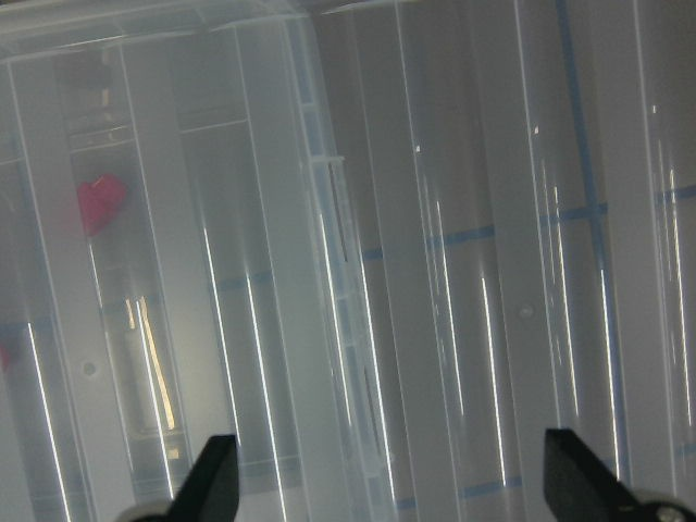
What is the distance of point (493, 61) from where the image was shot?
44.2 cm

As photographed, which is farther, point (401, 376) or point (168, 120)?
point (401, 376)

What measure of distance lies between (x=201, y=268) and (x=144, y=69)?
17.7 cm

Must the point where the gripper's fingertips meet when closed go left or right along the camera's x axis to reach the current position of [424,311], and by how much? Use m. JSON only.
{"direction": "right", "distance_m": 0.056}

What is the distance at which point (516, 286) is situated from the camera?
1.513 feet

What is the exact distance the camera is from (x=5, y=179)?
1.441ft

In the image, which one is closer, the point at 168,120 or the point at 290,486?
the point at 168,120

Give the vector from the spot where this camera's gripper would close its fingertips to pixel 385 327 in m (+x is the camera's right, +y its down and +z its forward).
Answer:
(0.020, 0.003, 0.301)

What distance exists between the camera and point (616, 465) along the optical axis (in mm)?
480

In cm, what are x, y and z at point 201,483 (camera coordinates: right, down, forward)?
(-3.5, 5.2, 11.8)

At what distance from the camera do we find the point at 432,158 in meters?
0.449

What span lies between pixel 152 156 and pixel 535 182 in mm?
338

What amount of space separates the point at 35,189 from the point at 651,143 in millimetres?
547

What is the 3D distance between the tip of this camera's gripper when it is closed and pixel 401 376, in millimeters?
313

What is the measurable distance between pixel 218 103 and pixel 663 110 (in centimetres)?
39.4

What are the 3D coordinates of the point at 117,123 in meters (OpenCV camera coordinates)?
(-0.201, -0.119, 0.437)

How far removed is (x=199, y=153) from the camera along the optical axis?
0.441 m

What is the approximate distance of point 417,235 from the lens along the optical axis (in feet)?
1.492

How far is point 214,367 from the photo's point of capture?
46.0cm

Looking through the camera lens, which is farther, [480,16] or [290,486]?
[290,486]

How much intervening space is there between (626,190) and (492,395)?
222 mm

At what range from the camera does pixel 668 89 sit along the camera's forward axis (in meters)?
0.447

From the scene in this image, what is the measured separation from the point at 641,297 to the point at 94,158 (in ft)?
1.661

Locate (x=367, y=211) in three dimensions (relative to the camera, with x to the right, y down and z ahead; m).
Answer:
(0.015, -0.044, 0.451)

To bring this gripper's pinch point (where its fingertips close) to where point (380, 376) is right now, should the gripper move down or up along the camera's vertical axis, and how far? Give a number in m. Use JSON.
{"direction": "down", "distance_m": 0.049}
